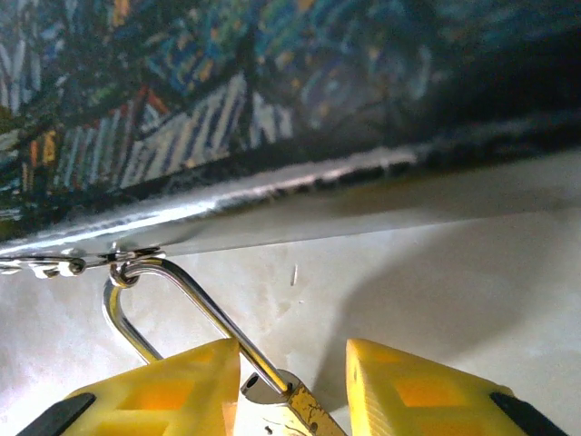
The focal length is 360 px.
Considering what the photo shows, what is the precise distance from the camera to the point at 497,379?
0.095 m

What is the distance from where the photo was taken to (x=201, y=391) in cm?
6.6

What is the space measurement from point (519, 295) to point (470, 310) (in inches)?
0.50

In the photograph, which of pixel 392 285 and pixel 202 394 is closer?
pixel 202 394

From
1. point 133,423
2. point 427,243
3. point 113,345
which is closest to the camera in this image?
point 133,423

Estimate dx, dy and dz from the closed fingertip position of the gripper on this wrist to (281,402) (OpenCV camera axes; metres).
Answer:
(-0.003, 0.015, 0.005)

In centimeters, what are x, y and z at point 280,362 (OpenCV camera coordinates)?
(-0.4, 5.1, 13.0)

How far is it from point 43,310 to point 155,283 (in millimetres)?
109

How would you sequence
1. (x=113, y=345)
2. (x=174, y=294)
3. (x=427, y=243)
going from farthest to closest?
(x=113, y=345) > (x=174, y=294) > (x=427, y=243)

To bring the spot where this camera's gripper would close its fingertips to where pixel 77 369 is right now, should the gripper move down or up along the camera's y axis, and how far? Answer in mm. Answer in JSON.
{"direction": "down", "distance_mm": 47}

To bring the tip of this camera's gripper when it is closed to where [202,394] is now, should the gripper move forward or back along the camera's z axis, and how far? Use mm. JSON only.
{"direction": "back", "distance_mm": 29}

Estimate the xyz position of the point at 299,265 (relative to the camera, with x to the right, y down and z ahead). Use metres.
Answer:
(0.003, 0.016, 0.128)

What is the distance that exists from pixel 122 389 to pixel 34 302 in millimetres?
211

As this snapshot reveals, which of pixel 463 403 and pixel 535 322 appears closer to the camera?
pixel 463 403

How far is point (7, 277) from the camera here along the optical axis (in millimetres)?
249

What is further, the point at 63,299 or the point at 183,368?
the point at 63,299

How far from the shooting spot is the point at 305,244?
0.127 metres

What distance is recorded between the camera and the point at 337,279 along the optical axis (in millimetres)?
120

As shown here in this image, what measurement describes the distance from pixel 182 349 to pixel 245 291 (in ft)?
0.146

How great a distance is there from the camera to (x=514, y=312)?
0.307ft

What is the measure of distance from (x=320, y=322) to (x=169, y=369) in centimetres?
6.1

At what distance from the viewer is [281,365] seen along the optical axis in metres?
0.129

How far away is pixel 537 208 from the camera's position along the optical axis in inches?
3.41

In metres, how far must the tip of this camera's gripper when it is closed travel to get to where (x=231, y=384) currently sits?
0.019

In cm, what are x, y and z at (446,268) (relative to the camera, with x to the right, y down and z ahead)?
(4.5, 1.3, 10.3)

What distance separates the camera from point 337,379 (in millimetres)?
118

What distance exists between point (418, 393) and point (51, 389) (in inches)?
8.98
